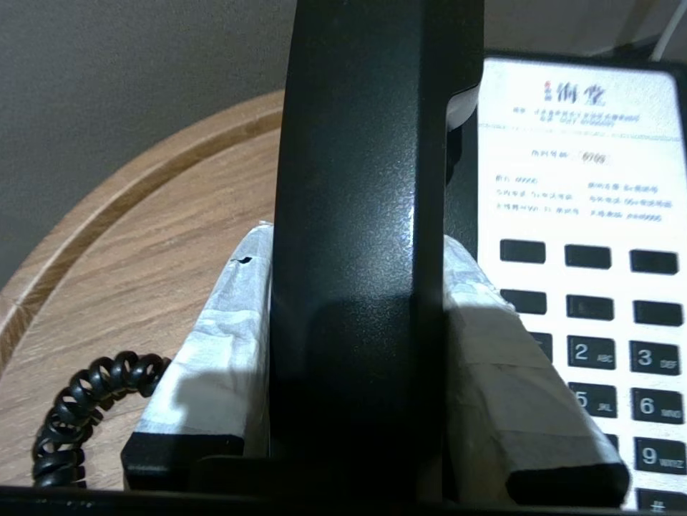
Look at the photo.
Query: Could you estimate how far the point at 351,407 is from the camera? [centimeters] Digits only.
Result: 8.7
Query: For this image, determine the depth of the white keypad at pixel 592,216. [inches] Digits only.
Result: 7.1
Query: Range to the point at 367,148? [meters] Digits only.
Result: 0.098
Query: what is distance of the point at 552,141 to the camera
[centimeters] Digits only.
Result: 18.5
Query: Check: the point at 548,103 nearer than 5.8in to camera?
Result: Nope.
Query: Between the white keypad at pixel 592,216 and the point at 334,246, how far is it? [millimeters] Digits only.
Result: 127
